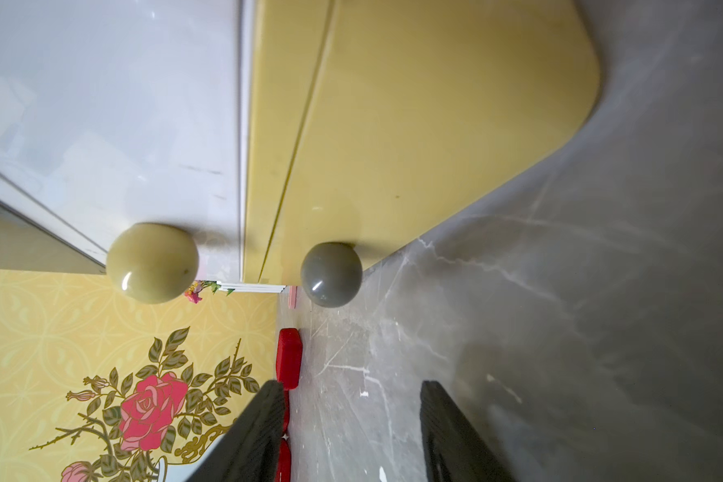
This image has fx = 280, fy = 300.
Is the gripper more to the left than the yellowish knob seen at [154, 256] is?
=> no
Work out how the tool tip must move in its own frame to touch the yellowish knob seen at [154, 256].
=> left 6.6 cm, up 4.1 cm, forward 1.9 cm
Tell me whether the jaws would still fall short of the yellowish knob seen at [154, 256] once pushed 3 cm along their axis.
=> no
